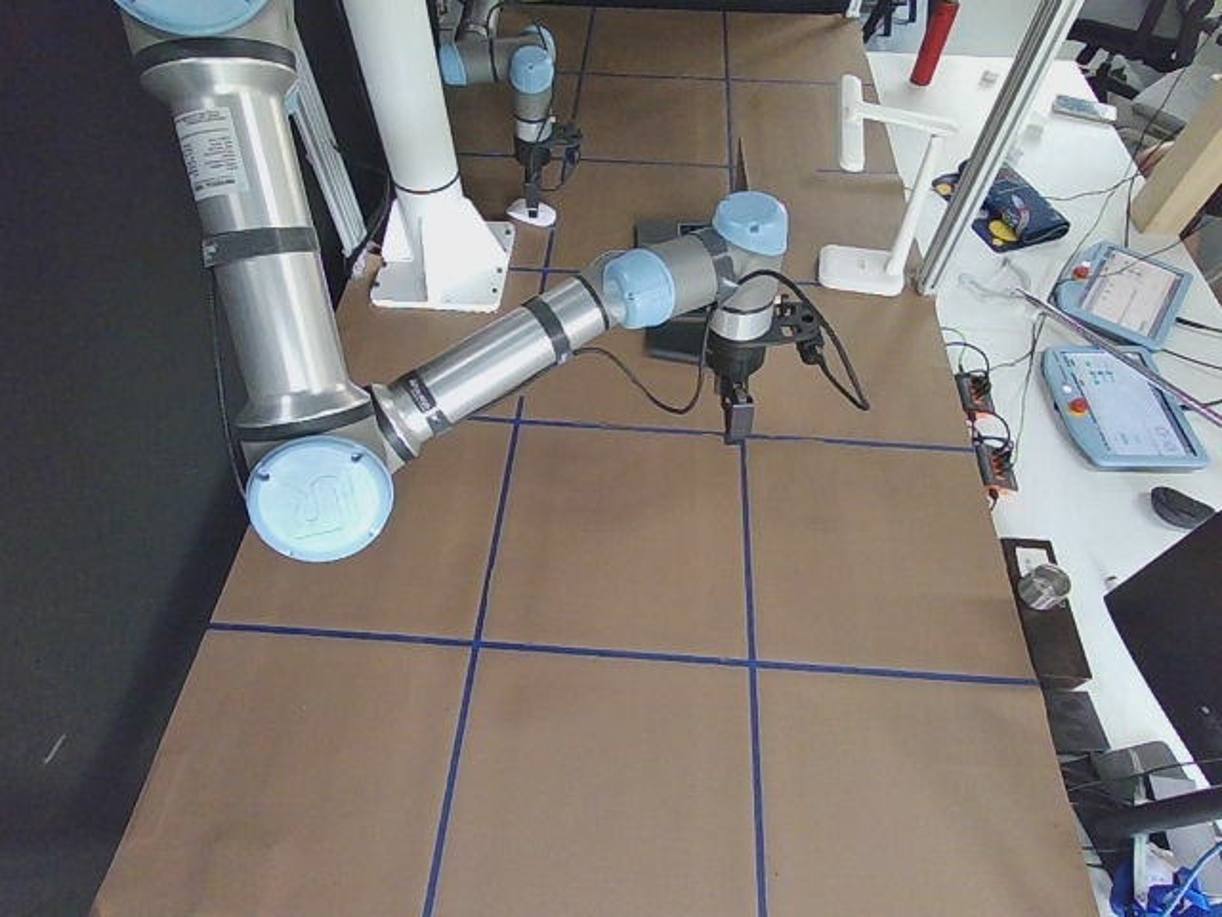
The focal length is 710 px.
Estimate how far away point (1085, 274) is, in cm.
157.2
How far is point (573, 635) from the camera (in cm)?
103.0
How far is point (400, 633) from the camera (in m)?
1.032
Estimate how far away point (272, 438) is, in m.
0.590
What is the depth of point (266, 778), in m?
0.922
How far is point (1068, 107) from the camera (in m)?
2.065
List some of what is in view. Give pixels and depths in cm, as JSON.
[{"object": "black box on desk", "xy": [1043, 587], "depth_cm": 107.9}, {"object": "navy space pattern pouch", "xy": [1011, 213], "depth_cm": 172.6}, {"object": "red bottle", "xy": [938, 31], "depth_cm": 201.3}, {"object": "white desk lamp", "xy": [837, 266], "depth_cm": 145.5}, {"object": "aluminium frame post", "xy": [1051, 29], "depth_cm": 101.5}, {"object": "black desk mouse", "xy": [1177, 507], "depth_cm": 124.8}]
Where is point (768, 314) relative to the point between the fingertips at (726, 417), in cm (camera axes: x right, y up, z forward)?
1.8, 10.8, -17.3
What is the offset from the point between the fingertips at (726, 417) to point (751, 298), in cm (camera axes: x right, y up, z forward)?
-0.7, 11.8, -20.6
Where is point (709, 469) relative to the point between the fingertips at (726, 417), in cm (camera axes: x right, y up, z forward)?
0.9, -7.8, 23.3
